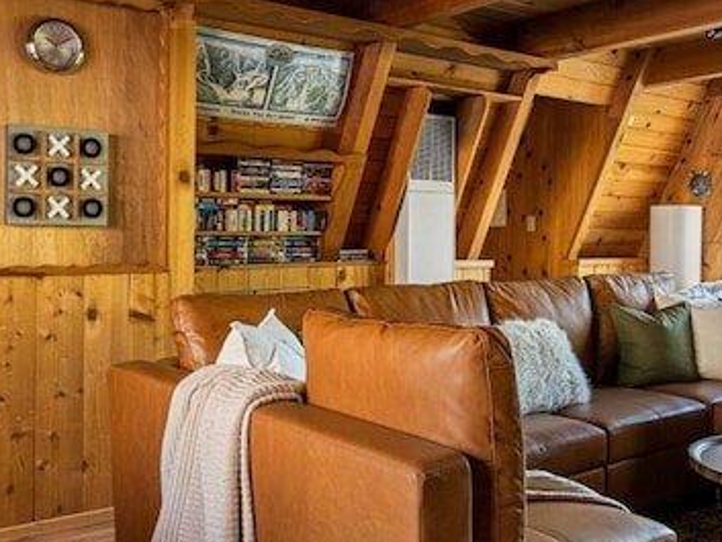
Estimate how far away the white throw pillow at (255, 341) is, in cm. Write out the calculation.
Edges: (216, 356), (304, 356)
Real size ~ 27.8 cm
Apparent size = 304 - 216 = 88 px
Focal length ~ 820 px
Depth = focal length * real size / apparent size = 820 * 27.8 / 88 = 259.0 cm
